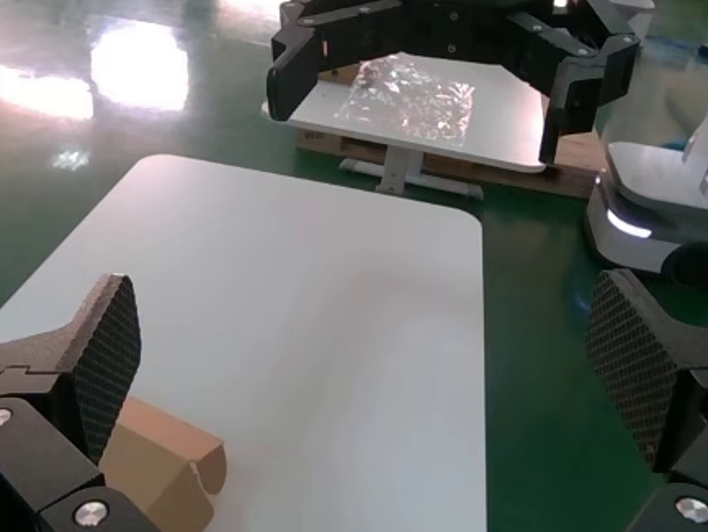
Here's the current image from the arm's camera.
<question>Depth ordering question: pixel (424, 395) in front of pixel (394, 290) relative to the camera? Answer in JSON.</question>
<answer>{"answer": true}</answer>
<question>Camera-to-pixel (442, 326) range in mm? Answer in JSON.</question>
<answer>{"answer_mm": 816}</answer>
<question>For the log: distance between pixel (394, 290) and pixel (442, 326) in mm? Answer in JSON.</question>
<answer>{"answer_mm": 77}</answer>
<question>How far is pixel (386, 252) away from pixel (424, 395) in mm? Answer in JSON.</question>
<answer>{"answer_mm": 249}</answer>
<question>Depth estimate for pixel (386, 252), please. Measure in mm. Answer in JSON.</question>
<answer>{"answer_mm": 922}</answer>
